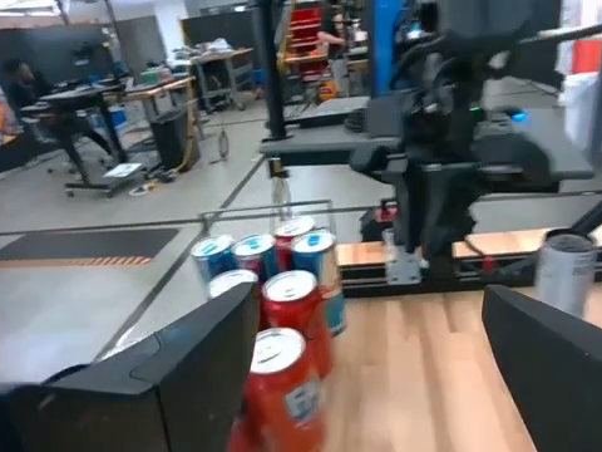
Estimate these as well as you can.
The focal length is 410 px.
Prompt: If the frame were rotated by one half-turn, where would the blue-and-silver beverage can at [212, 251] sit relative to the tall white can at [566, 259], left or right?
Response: right

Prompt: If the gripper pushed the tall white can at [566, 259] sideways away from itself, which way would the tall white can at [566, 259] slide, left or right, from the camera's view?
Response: right

